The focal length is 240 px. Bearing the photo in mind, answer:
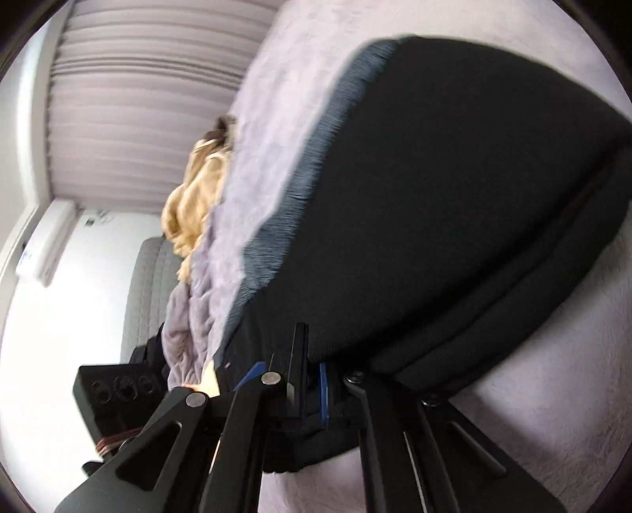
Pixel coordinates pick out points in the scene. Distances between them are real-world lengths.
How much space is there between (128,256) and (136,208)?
582 mm

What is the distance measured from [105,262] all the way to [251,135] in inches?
76.85

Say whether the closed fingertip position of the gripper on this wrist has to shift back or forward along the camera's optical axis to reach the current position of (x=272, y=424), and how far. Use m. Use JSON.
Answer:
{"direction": "back", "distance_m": 0.060}

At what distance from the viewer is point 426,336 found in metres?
0.09

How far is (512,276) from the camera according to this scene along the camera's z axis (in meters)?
0.06

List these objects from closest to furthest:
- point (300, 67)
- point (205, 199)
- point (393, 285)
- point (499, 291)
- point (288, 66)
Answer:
1. point (499, 291)
2. point (393, 285)
3. point (300, 67)
4. point (288, 66)
5. point (205, 199)

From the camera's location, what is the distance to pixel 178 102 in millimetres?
1268

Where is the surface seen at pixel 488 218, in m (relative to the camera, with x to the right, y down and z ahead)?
(0.062, -0.018, 0.067)

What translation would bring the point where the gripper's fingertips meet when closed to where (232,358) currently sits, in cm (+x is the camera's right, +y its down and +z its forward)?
(-11.9, 9.9, 21.6)

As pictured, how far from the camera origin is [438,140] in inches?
3.26

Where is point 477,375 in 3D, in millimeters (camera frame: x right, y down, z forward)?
(64, 40, 70)

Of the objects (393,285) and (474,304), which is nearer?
(474,304)

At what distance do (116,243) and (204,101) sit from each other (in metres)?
1.44

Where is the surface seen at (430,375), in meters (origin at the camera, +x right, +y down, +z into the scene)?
(0.049, 0.043, 0.083)

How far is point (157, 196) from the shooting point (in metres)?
1.91

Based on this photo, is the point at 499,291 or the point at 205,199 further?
the point at 205,199

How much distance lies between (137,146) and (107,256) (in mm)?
971

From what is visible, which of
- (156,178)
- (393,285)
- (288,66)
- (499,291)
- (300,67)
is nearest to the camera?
(499,291)

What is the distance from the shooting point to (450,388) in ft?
0.26

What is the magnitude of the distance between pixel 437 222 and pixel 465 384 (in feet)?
0.21

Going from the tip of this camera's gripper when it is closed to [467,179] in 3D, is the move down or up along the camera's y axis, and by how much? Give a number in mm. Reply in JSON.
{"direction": "up", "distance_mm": 71}

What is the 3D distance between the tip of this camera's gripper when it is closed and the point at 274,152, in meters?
0.28

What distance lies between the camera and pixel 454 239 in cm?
7.6

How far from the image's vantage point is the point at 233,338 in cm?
33.7

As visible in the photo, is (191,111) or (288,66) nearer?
(288,66)

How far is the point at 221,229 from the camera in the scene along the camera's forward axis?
1.880ft

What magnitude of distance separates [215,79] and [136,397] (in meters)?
1.89
